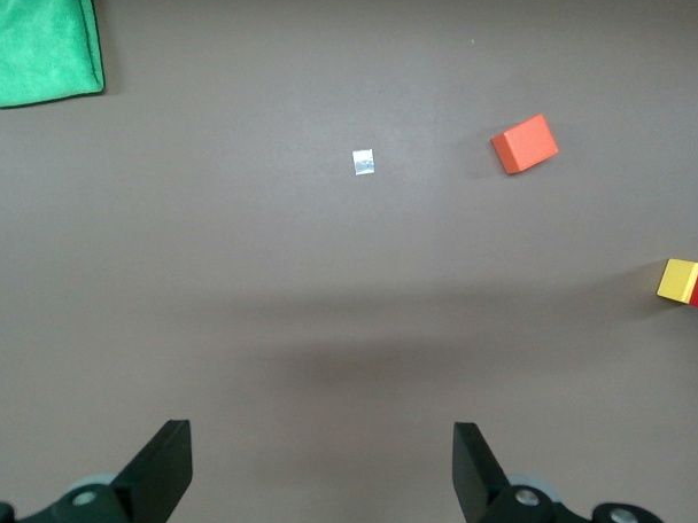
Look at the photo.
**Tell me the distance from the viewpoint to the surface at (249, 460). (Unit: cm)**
61.7

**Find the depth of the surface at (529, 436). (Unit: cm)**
60.1

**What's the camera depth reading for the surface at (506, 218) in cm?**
56.6

